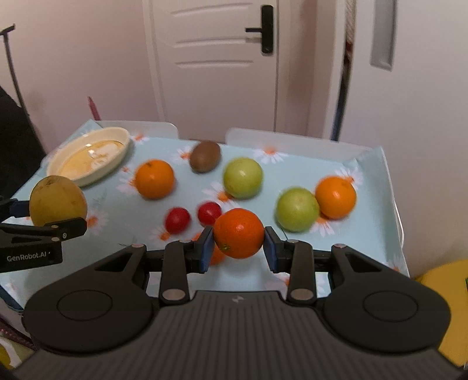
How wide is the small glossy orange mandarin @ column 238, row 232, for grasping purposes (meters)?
Approximately 0.031 m.
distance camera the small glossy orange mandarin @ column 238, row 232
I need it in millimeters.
Approximately 125 mm.
